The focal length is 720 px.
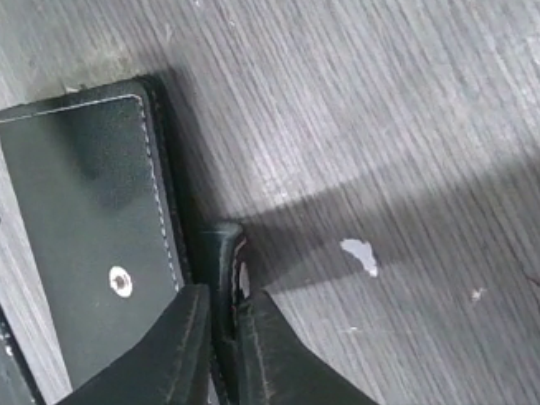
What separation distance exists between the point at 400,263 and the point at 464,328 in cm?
1.8

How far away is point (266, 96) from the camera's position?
0.537 feet

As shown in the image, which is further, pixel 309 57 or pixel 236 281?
pixel 236 281

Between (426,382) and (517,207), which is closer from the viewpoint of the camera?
(517,207)

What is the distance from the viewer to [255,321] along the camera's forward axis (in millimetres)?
119

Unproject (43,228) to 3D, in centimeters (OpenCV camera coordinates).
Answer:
(-7.0, 0.8, 21.7)

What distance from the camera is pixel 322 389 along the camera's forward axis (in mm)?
90

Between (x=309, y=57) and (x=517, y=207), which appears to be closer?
(x=517, y=207)

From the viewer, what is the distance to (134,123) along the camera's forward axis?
0.575 ft

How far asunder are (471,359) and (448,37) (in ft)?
0.214

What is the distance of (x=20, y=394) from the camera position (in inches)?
12.15

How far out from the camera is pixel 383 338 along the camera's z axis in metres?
0.162

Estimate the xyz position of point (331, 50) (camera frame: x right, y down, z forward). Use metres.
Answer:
(0.012, -0.031, 0.148)

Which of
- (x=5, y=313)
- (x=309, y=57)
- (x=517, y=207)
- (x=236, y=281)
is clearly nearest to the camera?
(x=517, y=207)

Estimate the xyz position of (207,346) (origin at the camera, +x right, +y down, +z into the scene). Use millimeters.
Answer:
(-11, 26, 126)

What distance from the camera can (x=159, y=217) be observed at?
18.2 cm

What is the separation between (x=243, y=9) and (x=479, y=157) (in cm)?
6.2

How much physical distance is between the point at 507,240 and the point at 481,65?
33 mm

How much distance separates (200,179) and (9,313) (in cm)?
14.8

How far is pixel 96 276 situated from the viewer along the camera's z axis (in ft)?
0.679

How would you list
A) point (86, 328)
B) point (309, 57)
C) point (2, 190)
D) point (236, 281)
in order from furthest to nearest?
point (2, 190)
point (86, 328)
point (236, 281)
point (309, 57)

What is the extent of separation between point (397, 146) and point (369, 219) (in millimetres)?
18

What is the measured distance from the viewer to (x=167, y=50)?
18.0 centimetres
